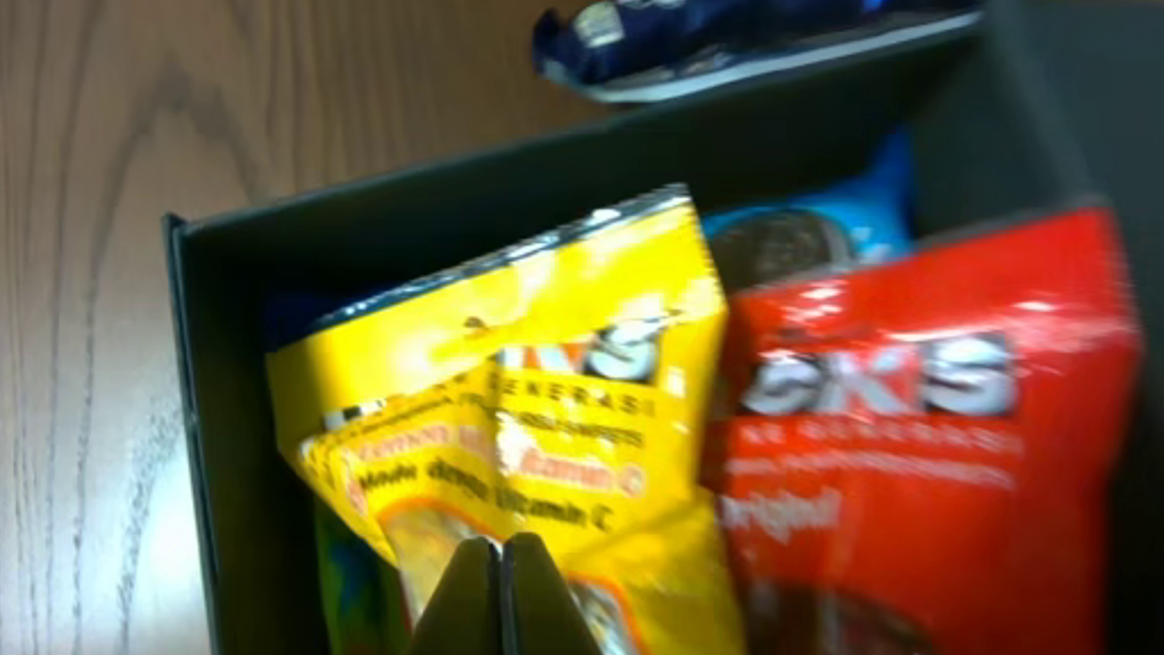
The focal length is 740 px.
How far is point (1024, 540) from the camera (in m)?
0.131
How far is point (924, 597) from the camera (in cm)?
13.5
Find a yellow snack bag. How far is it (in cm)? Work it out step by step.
Position in the image: (492, 396)
Edges: (313, 486), (696, 461)
Span in the image = sqrt((696 - 313)^2 + (486 - 461)^2) = 384 px
Physical span: about 8.7 cm
Distance = focal length * physical span / span in the image = 740 * 8.7 / 384 = 16.8 cm
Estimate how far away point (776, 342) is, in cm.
15.8
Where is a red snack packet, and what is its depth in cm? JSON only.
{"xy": [928, 374], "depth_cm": 14.1}
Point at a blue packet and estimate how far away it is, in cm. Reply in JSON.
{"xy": [792, 7], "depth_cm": 21.7}
